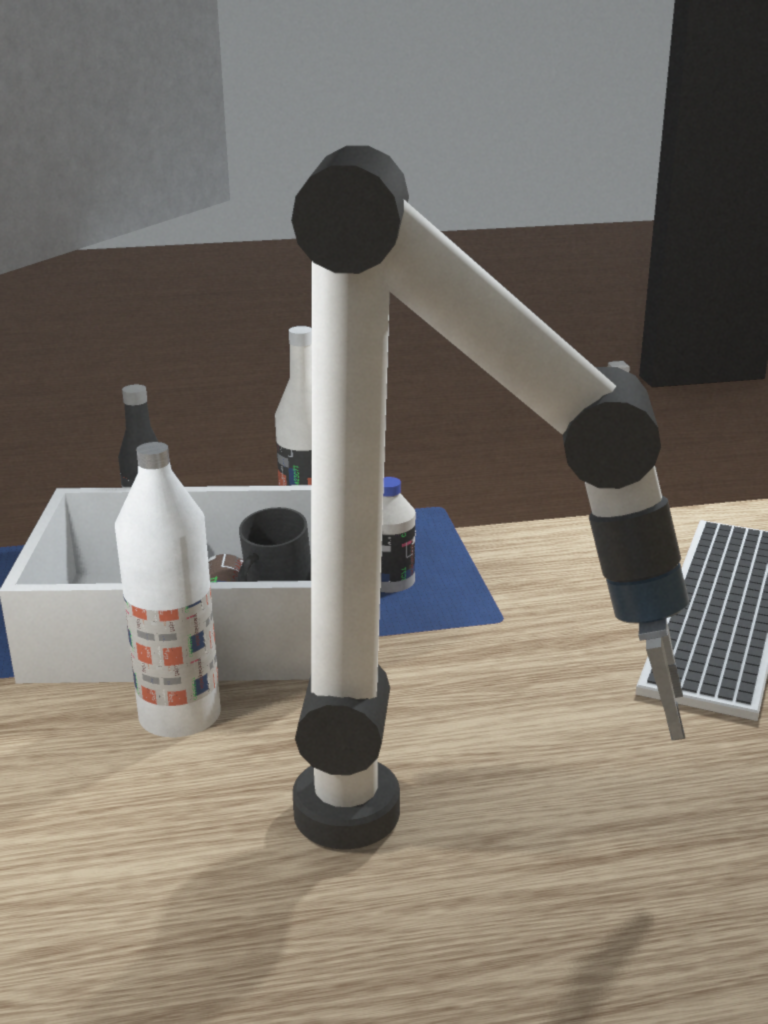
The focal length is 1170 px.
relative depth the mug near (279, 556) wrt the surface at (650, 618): 0.4m
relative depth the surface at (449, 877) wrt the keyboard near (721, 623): -0.3m
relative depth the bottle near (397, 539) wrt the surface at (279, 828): 0.4m
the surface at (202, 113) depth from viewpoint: 6.3m
